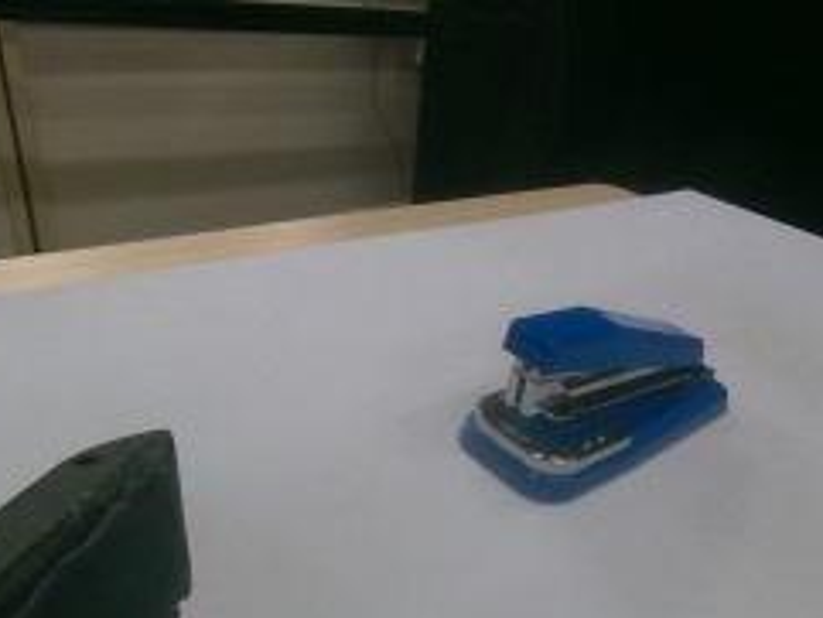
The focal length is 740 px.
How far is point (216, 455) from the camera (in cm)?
28.2
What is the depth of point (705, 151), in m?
1.09
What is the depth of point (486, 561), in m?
0.25
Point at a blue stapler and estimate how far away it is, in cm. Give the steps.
Location: (616, 390)
Edges: (540, 314), (621, 468)
Size in the image = √((621 − 540)² + (468 − 314)²) = 174 px
Real size ≈ 7.1 cm
Depth = focal length × real size ÷ size in the image = 740 × 7.1 ÷ 174 = 30.2 cm
